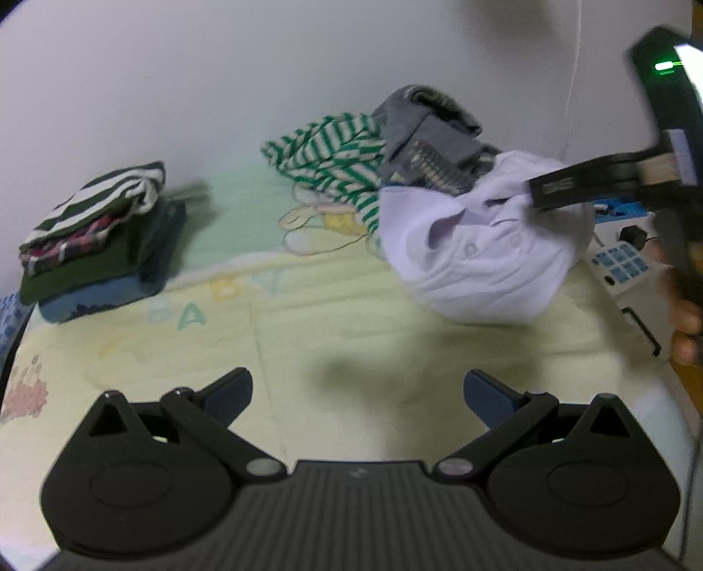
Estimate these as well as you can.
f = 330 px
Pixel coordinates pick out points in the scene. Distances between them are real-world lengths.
The spot at (x=85, y=259) lies at a distance from the spot at (x=190, y=140) of about 0.276 metres.
Comparing the spot at (x=622, y=189) with the spot at (x=522, y=89), the object at greater depth is the spot at (x=522, y=89).
The camera sees the spot at (x=190, y=140) at a depth of 0.432 metres.
A string stretched from the spot at (x=366, y=439) to the spot at (x=574, y=486) would measure 0.183 metres.
